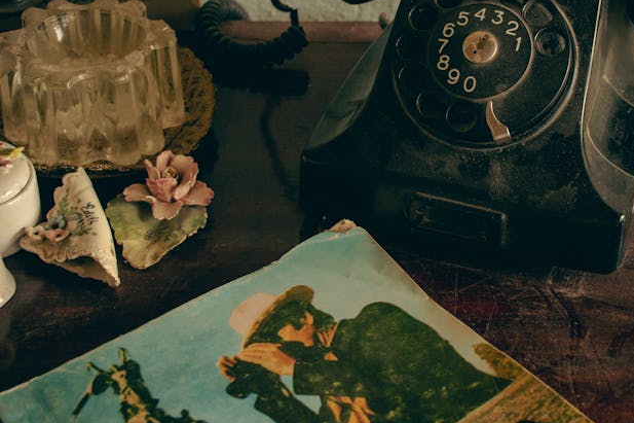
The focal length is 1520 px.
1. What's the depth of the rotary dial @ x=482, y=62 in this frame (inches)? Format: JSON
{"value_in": 26.2}
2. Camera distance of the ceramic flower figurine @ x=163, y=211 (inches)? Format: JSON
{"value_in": 26.7}
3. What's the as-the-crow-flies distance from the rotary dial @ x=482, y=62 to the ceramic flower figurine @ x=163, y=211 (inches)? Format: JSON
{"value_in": 6.2}
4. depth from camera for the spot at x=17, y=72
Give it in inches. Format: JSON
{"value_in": 27.1}
